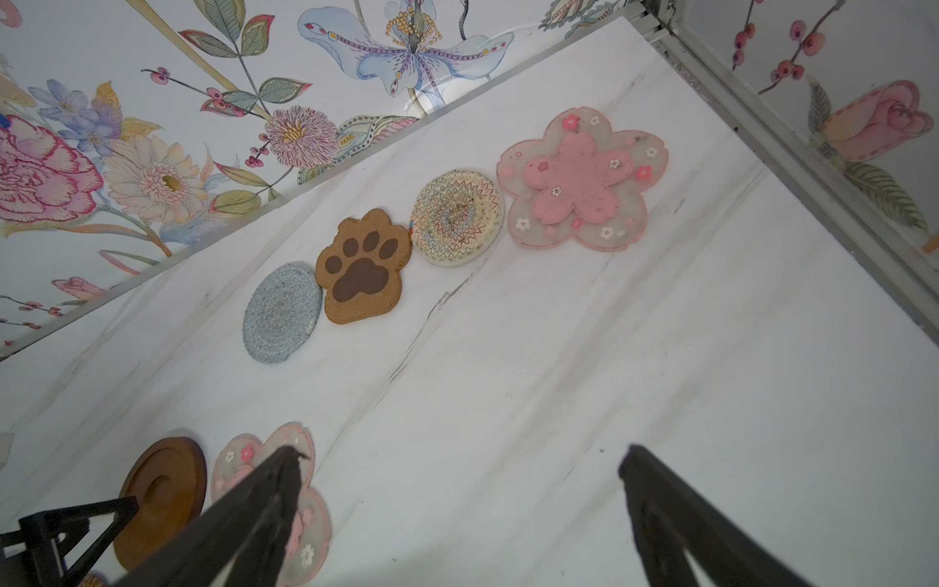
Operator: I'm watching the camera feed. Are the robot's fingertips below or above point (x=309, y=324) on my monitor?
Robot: below
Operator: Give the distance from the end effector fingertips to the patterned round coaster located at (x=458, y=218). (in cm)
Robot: 26.7 centimeters
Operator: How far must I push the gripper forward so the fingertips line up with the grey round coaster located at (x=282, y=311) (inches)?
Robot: 10.3 inches
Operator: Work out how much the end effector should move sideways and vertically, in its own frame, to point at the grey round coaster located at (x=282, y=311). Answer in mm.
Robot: left 197 millimeters, down 115 millimeters
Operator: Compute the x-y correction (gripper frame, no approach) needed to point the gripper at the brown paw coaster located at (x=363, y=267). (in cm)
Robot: left 9.9 centimeters, down 6.4 centimeters
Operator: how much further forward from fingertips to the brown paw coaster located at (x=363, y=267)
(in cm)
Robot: 26.3 centimeters
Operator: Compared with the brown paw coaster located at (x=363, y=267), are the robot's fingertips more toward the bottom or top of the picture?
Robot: bottom
